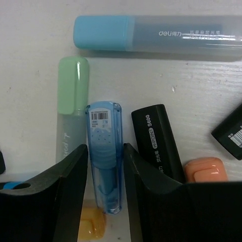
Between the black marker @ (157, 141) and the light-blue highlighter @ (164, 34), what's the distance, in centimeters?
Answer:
approx. 6.9 centimeters
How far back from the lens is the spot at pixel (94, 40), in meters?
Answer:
approx. 0.138 meters
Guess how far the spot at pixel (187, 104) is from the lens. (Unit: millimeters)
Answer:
approx. 139 millimeters
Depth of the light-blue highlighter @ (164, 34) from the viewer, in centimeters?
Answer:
approx. 12.7 centimeters
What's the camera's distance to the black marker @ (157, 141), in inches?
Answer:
approx. 5.3 inches
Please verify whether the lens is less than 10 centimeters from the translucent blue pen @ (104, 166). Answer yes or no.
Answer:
no
